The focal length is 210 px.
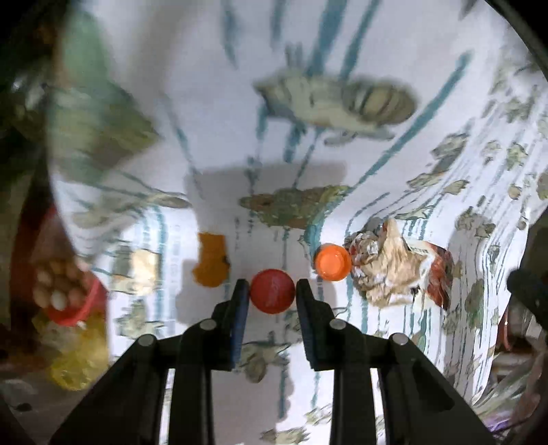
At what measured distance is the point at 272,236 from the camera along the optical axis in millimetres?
177

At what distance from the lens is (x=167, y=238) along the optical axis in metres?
0.166

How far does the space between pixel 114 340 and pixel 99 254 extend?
0.084 meters

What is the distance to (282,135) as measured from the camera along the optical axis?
0.232 ft

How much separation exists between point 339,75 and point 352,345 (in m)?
0.085

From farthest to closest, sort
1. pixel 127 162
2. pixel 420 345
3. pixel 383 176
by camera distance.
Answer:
pixel 420 345, pixel 383 176, pixel 127 162

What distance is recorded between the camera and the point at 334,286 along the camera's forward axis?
17.0 centimetres

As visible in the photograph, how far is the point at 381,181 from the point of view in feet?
0.338

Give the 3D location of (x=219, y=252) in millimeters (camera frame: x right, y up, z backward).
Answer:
(-43, -18, -168)

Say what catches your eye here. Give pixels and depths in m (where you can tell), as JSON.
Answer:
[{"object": "orange cap", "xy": [333, 262], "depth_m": 0.159}, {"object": "red cap", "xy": [273, 291], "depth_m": 0.119}, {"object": "desk", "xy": [219, 68], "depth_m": 0.043}, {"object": "crumpled wrapper", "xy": [393, 263]}, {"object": "orange scrap", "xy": [210, 259], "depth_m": 0.166}, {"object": "pale scrap", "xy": [144, 270], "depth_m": 0.154}]

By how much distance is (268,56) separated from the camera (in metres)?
0.040

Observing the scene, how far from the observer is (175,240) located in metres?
0.166

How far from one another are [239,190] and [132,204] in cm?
8.1

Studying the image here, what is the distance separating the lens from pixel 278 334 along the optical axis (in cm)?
15.5

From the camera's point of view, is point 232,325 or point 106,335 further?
point 106,335

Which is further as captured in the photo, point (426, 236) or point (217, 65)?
point (426, 236)

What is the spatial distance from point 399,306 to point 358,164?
15.7 centimetres

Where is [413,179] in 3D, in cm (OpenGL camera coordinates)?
(8.2, 3.0, -9.9)
